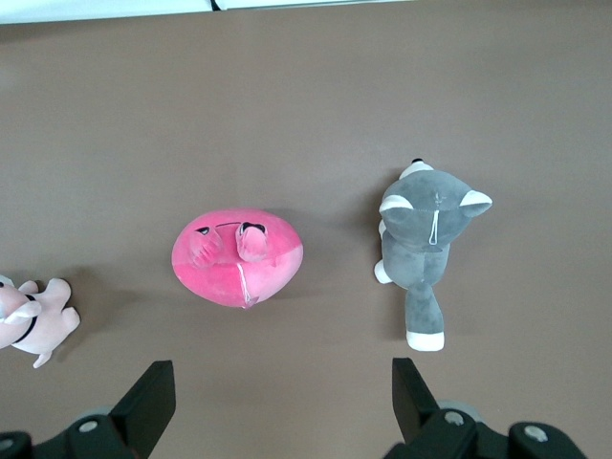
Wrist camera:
Is the toy at <234, 255> on the left or right of the gripper as seen in the photo? Tell me briefly.
To reach the toy at <234, 255>, the hand has to go left.
The toy at <234, 255>: how far in front of the fingers, along the direction the hand points? Tell me briefly.
Looking down the gripper's axis, the fingertips are behind the toy at <234, 255> by 12.1in.
